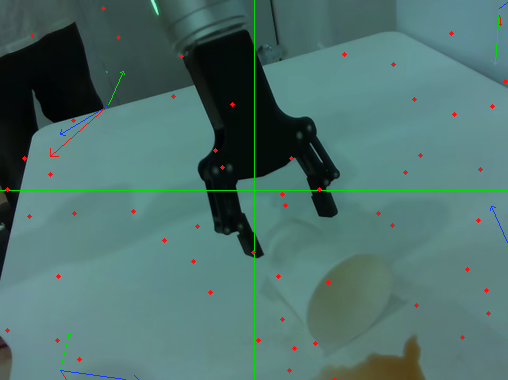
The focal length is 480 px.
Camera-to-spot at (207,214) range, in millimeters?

498 millimetres

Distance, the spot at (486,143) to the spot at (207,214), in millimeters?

309 millimetres

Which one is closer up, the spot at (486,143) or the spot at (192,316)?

the spot at (192,316)

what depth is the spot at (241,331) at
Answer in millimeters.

376 millimetres

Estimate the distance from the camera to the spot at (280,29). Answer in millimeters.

1824 millimetres

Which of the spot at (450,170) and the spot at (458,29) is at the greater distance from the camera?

the spot at (458,29)

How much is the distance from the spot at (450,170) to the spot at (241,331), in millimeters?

276 millimetres

